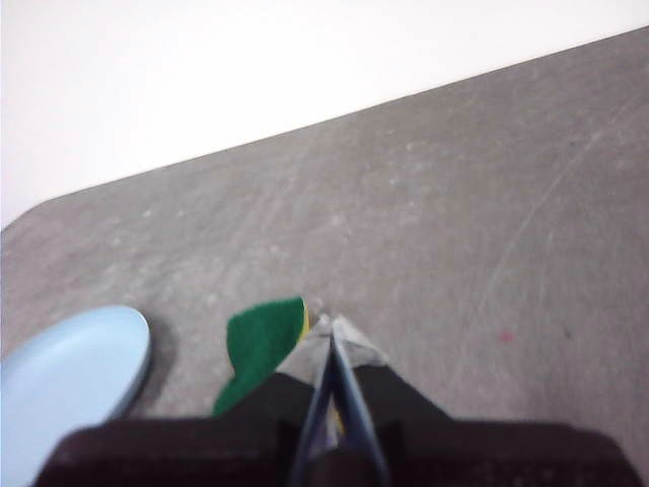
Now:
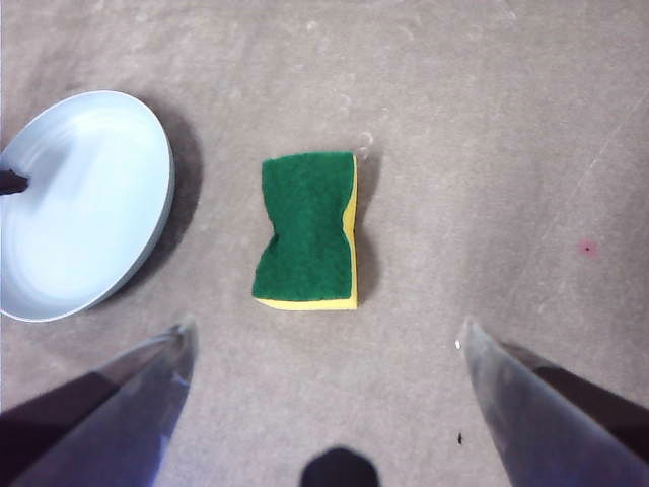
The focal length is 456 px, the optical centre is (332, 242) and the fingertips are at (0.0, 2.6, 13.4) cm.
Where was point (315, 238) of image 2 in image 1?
[271, 360]
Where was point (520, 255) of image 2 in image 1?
[452, 355]
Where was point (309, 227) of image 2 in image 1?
[266, 353]
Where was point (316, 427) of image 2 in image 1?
out of view
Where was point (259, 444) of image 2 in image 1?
out of view
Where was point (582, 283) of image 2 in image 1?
[509, 363]
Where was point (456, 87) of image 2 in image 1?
[383, 261]
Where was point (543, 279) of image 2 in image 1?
[476, 368]
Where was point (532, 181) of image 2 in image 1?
[449, 303]
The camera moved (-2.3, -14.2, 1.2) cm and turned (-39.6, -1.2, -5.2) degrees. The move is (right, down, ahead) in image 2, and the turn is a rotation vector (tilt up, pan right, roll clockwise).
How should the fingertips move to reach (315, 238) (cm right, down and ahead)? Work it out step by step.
In image 1: (271, 360)
Lens distortion: small
Without the rotation = (271, 360) rotated by (39.6, 1.2, 5.2) degrees = (281, 23)
Shift in y = 23 - 238 = -215 px
Pixels from centre = 23 - 242 = -219 px
Depth = (focal length * move down - pixels from centre * move ahead) / shift = (456 * (-14.2) - (-219) * 1.2) / (-215) = (-6475.2 - (-262.8)) / (-215) = -6212.4 / (-215) = 28.9 cm
Right of the camera = (x - centre x) * depth / focal length = (315 - 332) * 28.9 / 456 = -1.1 cm
Down from the camera = (y - centre y) * depth / focal length = (238 - 242) * 28.9 / 456 = -0.3 cm
From the fingertips = (right, down, depth) - fingertips = (-1.1, -0.3, 28.9) - (0.0, 2.6, 13.4) = (-1.1, -2.9, 15.5) cm
Between the fingers? no
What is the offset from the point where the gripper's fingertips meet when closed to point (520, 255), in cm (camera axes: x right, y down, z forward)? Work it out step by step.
In image 1: (452, 355)
Lens distortion: small
Without the rotation = (452, 355) rotated by (39.6, 1.2, 5.2) degrees = (475, 35)
Shift in y = 35 - 255 = -220 px
Pixels from centre = 35 - 242 = -207 px
Depth = (focal length * move down - pixels from centre * move ahead) / shift = (456 * (-14.2) - (-207) * 1.2) / (-220) = (-6475.2 - (-248.4)) / (-220) = -6226.8 / (-220) = 28.3 cm
Right of the camera = (x - centre x) * depth / focal length = (520 - 332) * 28.3 / 456 = 11.7 cm
Down from the camera = (y - centre y) * depth / focal length = (255 - 242) * 28.3 / 456 = 0.8 cm
From the fingertips = (right, down, depth) - fingertips = (11.7, 0.8, 28.3) - (0.0, 2.6, 13.4) = (11.7, -1.8, 14.9) cm
Between the fingers? no
